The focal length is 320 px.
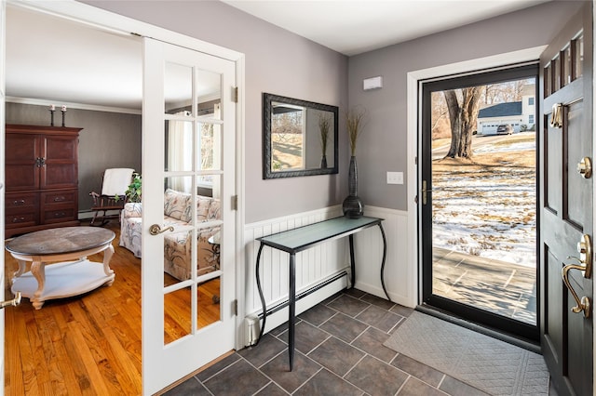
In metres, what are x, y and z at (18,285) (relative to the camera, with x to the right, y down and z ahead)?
(-2.76, 0.87, 3.13)

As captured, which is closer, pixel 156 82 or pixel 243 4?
pixel 156 82

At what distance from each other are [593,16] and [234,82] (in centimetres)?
183

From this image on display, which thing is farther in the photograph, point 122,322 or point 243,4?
point 122,322

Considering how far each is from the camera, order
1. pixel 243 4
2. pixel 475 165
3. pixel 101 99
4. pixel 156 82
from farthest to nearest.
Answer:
pixel 101 99, pixel 475 165, pixel 243 4, pixel 156 82

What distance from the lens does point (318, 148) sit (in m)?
2.95

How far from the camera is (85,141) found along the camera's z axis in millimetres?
6469

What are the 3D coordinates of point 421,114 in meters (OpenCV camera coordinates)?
(1.10, -0.74, 2.82)

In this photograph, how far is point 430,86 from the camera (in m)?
2.77

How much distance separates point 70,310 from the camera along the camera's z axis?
284 centimetres

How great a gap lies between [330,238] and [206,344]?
1.12 m

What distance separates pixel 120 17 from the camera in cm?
164

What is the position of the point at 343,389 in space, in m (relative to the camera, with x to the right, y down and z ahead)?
(0.27, 1.14, 1.89)

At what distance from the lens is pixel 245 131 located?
90.1 inches

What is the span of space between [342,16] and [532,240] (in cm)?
222

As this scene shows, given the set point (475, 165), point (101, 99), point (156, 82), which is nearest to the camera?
point (156, 82)

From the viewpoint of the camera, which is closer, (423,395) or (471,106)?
(423,395)

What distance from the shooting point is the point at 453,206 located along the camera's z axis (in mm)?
2762

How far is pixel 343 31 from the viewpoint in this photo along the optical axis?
8.55ft

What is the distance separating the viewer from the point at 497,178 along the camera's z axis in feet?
8.25

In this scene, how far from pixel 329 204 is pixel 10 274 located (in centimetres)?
372

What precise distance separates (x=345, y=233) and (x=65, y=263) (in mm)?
3479

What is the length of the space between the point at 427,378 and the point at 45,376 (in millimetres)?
2394
